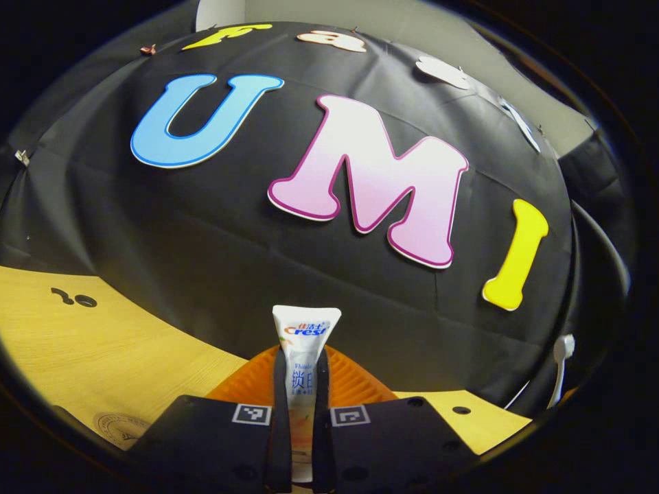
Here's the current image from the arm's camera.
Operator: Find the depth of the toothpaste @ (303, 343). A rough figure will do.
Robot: around 0.12m
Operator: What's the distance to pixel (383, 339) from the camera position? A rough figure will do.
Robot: around 0.38m
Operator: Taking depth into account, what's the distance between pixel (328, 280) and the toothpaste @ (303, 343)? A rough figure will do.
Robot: around 0.24m
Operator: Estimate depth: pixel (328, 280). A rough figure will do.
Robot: around 0.36m
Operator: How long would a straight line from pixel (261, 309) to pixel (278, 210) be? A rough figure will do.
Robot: around 0.20m
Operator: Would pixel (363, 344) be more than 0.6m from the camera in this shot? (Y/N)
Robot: N
